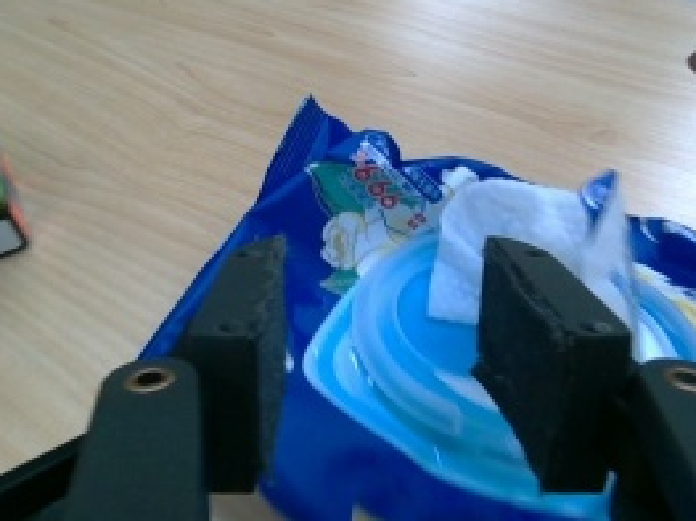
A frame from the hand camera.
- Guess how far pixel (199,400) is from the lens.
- About 6.5 cm.
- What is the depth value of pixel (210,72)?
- About 32.3 cm.
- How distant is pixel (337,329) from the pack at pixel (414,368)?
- About 2.5 cm.
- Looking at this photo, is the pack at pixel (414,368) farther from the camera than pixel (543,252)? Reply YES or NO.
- YES.
